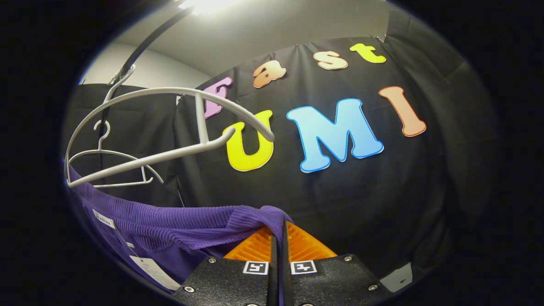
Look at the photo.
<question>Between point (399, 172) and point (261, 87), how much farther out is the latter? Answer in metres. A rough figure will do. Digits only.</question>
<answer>0.38</answer>
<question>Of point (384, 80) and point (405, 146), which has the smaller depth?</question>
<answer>point (405, 146)</answer>
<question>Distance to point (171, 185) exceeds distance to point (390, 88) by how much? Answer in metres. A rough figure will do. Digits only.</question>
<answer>0.36</answer>
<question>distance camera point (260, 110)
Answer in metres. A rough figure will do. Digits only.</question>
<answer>0.74</answer>
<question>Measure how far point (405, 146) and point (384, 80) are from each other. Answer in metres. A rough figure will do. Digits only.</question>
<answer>0.40</answer>
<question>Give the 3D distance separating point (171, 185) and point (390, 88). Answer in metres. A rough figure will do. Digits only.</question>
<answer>1.44</answer>
